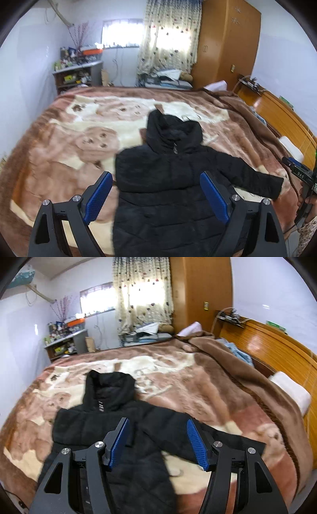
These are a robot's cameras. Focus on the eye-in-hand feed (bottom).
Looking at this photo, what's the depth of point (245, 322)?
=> 73 cm
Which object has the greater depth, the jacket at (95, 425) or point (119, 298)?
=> point (119, 298)
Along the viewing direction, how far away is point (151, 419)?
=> 45 cm
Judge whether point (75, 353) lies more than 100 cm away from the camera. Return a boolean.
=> true
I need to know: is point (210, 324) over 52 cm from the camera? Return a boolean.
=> true
